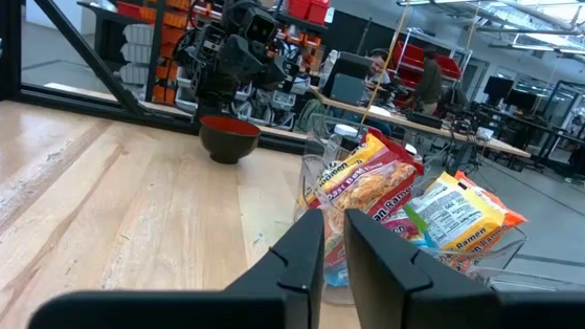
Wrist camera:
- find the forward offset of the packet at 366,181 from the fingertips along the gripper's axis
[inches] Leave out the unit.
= 8.8
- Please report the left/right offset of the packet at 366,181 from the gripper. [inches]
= right: 2.2
